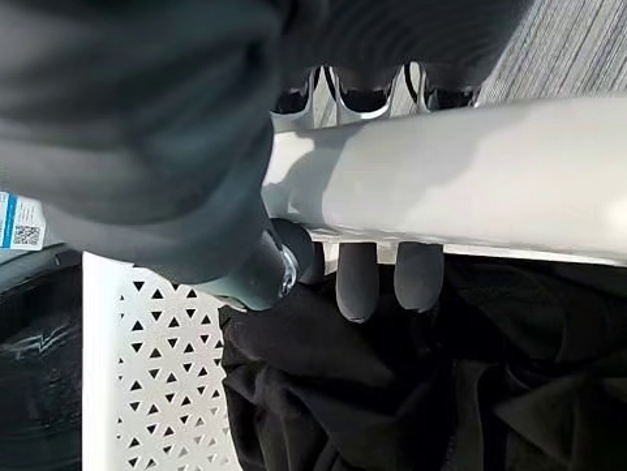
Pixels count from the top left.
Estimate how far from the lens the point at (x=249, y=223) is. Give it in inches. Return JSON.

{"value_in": 2.9}

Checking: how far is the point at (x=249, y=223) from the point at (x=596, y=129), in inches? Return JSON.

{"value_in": 2.3}

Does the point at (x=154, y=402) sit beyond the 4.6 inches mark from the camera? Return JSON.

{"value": true}

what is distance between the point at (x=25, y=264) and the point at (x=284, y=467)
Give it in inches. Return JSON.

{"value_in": 14.7}

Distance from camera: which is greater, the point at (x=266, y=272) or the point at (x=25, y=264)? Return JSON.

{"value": "point at (x=25, y=264)"}

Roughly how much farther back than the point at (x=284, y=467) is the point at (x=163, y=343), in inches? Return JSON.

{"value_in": 1.1}

